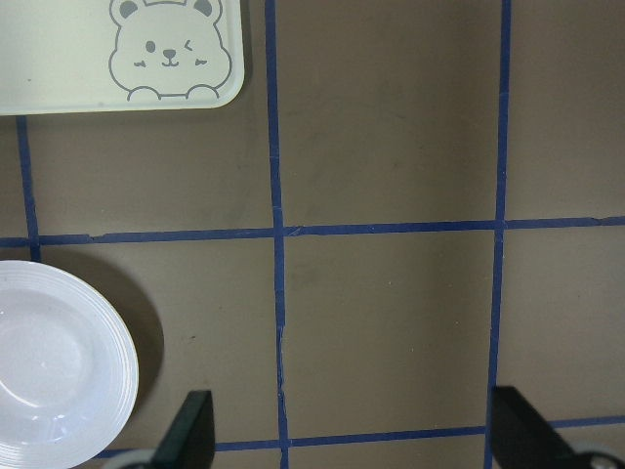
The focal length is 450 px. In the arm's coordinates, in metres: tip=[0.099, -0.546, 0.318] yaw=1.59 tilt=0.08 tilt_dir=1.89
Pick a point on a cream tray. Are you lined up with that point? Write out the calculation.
Cream tray: pixel (60, 58)
Where the gripper would land: (304, 262)
Error right in the image ≈ -0.229 m
Error up in the image ≈ 0.207 m
Image right, in the arm's axes = (cos(yaw), sin(yaw)) = (cos(1.59), sin(1.59)) = (-0.019, 1.000)
Image up, in the arm's axes = (-sin(yaw), cos(yaw)) = (-1.000, -0.019)
Move = error right * image right + error up * image up = -0.229 * (-0.019, 1.000) + 0.207 * (-1.000, -0.019) = (-0.203, -0.233) m
New position = tip + move = (0.099, -0.546) + (-0.203, -0.233) = (-0.104, -0.779) m
Distance to move = sqrt((-0.203)^2 + (-0.233)^2) = 0.309 m
Lined up (within 0.02 m)? 0.309 >= 0.02, so no
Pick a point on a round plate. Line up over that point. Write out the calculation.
Round plate: pixel (50, 382)
Where the gripper would land: (304, 262)
Error right in the image ≈ -0.272 m
Error up in the image ≈ -0.119 m
Image right, in the arm's axes = (cos(yaw), sin(yaw)) = (cos(1.59), sin(1.59)) = (-0.019, 1.000)
Image up, in the arm's axes = (-sin(yaw), cos(yaw)) = (-1.000, -0.019)
Move = error right * image right + error up * image up = -0.272 * (-0.019, 1.000) + (-0.119) * (-1.000, -0.019) = (0.124, -0.270) m
New position = tip + move = (0.099, -0.546) + (0.124, -0.270) = (0.223, -0.816) m
Distance to move = sqrt(0.124^2 + (-0.270)^2) = 0.297 m
Lined up before the move (within 0.02 m)? 0.297 >= 0.02, so no
